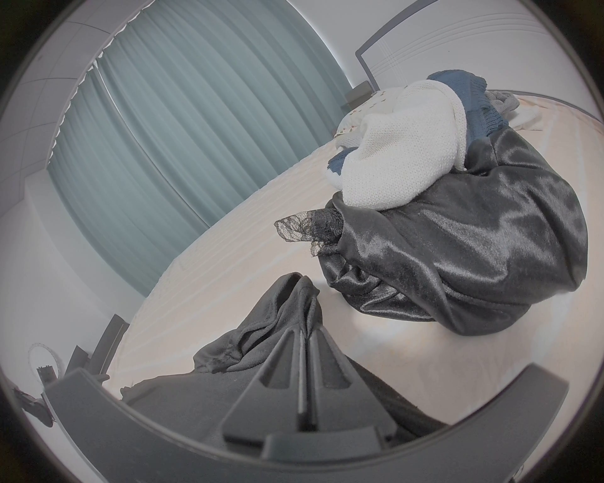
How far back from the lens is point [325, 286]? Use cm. 15.1 centimetres
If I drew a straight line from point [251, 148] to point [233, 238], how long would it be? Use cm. 100.3 centimetres
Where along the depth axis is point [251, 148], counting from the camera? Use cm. 113.9 centimetres
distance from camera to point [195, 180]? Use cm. 116.9 centimetres
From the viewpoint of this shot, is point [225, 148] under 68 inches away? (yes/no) yes
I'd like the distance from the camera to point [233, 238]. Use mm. 465 millimetres
